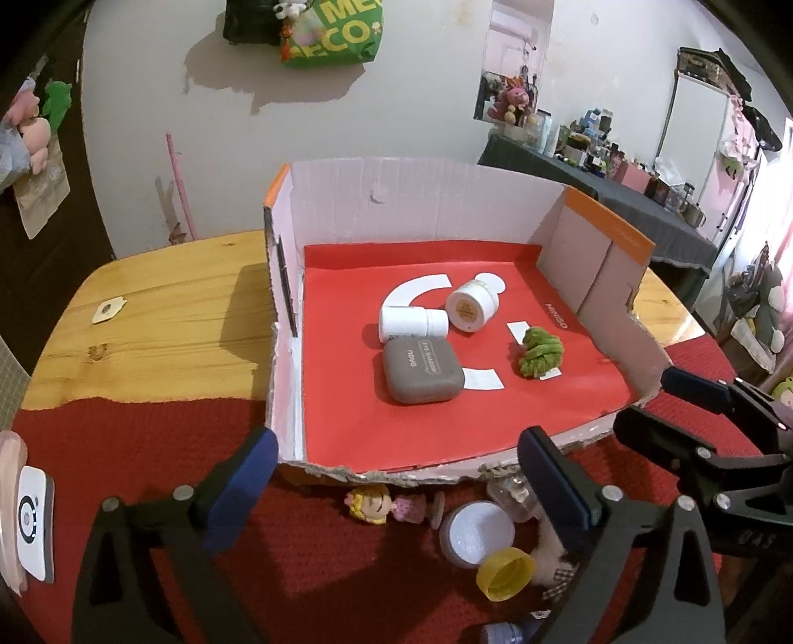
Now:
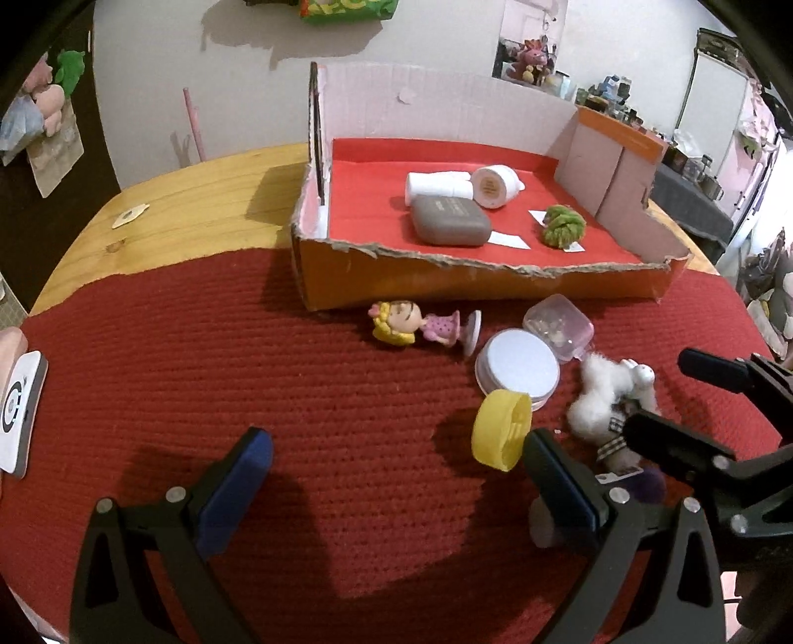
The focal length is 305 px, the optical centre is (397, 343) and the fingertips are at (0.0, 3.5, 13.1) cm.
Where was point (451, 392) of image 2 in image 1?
[419, 560]
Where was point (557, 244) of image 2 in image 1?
[533, 375]
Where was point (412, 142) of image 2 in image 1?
[387, 246]
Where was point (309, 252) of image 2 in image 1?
[284, 469]
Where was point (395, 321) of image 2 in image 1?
[368, 511]
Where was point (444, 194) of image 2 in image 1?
[418, 332]
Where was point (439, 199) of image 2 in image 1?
[412, 346]
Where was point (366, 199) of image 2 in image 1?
[339, 331]
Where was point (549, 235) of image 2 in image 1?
[525, 366]
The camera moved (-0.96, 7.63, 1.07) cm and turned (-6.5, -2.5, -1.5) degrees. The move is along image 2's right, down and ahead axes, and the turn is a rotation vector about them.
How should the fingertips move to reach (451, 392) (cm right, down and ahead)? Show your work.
In image 1: (419, 560)
Lens distortion: too large to triangulate
Estimated depth ~ 13.0 cm
Right of the camera = (x - centre x) * depth / focal length = (451 - 397) * 13.0 / 305 = 2.3 cm
Down from the camera = (y - centre y) * depth / focal length = (392 - 343) * 13.0 / 305 = 2.1 cm
Offset = (right, down, depth) - fingertips = (2.3, 2.1, 13.0) - (0.0, 3.5, 13.1) = (2.3, -1.4, -0.1) cm
Between the fingers? maybe
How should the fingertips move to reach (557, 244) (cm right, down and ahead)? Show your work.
In image 1: (533, 375)
Lens distortion: too large to triangulate
Estimated depth ~ 19.5 cm
Right of the camera ~ 11.9 cm
Down from the camera ~ -7.4 cm
Offset = (right, down, depth) - fingertips = (11.9, -7.4, 19.5) - (0.0, 3.5, 13.1) = (11.9, -10.9, 6.4) cm
Between the fingers? no
